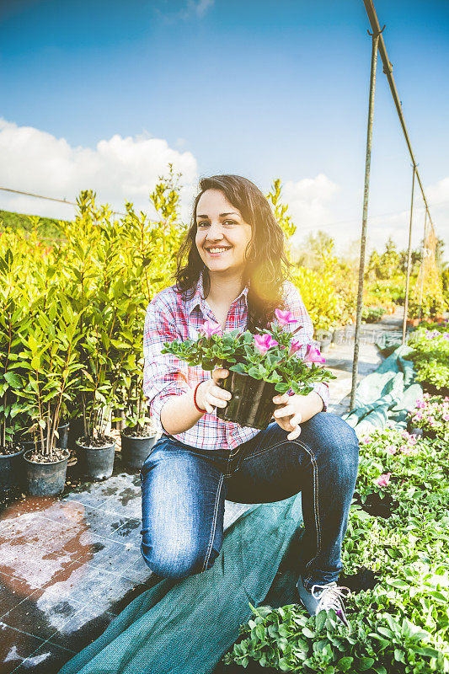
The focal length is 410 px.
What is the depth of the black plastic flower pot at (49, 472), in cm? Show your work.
Edges: (55, 448), (55, 495)
Actual size: about 26.6 cm
Size in the image = 495 - 448 = 47 px
Distance = focal length * actual size / size in the image = 410 * 26.6 / 47 = 232.0 cm
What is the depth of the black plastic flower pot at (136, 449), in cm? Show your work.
Edges: (137, 437), (137, 471)
Actual size: about 23.6 cm
Size in the image = 471 - 437 = 34 px
Distance = focal length * actual size / size in the image = 410 * 23.6 / 34 = 284.6 cm
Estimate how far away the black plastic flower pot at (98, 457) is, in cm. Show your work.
Edges: (76, 441), (111, 475)
Actual size: about 31.1 cm
Size in the image = sqrt((111 - 76)^2 + (475 - 441)^2) = 49 px
Distance = focal length * actual size / size in the image = 410 * 31.1 / 49 = 260.2 cm
